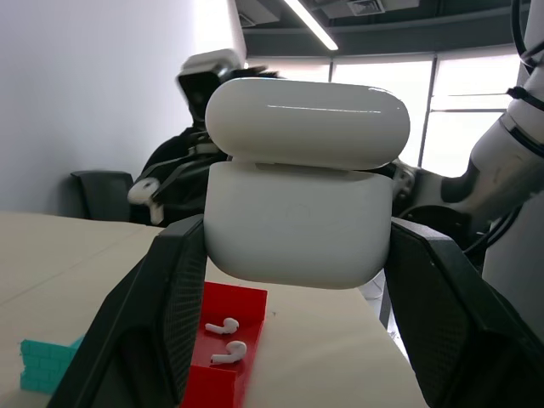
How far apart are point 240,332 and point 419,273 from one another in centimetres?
28.2

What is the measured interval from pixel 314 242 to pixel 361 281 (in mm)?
16

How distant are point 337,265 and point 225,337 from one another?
0.260 meters

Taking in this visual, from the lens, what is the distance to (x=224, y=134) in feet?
0.267

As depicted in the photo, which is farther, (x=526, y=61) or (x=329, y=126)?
(x=526, y=61)

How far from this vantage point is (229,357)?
273mm

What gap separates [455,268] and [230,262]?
5.3 centimetres

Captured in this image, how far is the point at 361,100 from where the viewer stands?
7.7cm

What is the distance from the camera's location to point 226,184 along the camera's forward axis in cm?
8.8

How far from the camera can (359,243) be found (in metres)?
0.085

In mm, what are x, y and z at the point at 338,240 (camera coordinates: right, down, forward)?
(17, 9, 85)

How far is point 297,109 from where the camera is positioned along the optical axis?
77 mm

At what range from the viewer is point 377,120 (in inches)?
3.00

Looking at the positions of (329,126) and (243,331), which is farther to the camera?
(243,331)

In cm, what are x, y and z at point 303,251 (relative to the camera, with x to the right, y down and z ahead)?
(0.9, 1.2, 8.6)

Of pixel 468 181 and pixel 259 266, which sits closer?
pixel 259 266

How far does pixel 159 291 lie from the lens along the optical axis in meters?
0.063
